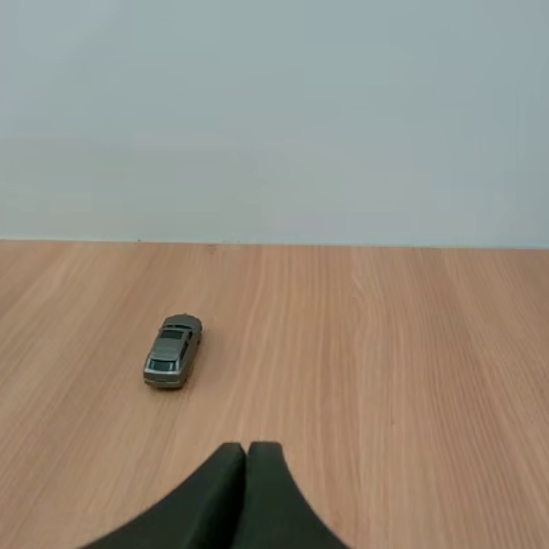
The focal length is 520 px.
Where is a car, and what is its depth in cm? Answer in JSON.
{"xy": [173, 350], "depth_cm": 32.1}
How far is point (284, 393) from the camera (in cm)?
32.0
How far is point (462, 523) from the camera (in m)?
0.24
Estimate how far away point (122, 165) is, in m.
0.45
